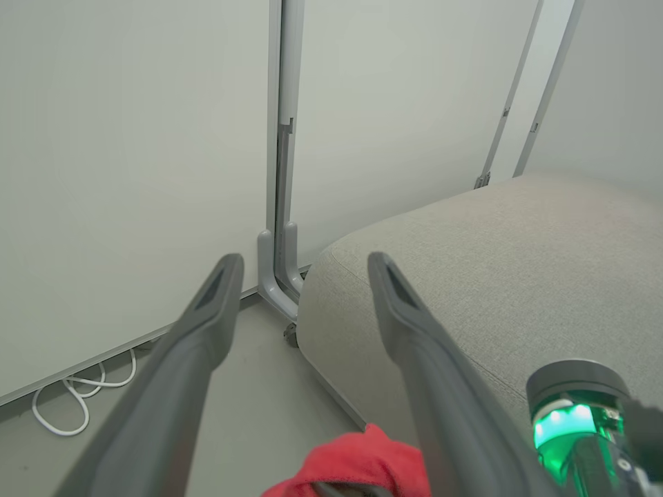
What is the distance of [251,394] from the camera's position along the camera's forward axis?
0.698 m

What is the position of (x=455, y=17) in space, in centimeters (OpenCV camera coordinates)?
(33.9, -63.0, 89.2)

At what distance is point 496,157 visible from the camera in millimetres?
1428

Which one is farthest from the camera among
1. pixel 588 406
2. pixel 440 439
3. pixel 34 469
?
pixel 34 469

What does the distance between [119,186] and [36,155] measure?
11.9 cm

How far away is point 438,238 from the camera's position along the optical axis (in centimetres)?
59.0

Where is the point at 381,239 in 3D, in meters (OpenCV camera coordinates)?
(0.089, -0.015, 0.593)

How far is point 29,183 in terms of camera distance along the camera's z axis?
446 millimetres

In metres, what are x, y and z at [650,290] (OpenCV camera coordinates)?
(0.475, 0.062, 0.499)

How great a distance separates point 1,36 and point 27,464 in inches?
25.98

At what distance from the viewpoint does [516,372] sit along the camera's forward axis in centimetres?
37.8

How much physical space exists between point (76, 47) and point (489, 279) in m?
0.659

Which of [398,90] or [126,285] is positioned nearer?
[126,285]

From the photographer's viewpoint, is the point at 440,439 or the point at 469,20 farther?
the point at 469,20

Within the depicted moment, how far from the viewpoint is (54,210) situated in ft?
1.583

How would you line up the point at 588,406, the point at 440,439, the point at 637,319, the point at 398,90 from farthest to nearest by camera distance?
1. the point at 398,90
2. the point at 637,319
3. the point at 588,406
4. the point at 440,439

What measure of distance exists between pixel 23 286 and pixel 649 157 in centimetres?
159.4

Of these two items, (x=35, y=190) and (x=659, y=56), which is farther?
(x=659, y=56)

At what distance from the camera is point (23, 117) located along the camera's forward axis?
409mm

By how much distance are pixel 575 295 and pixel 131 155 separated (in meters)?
0.702

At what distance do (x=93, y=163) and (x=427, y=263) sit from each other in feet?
1.775

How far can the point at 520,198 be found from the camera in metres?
0.793

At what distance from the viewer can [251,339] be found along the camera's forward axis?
820mm
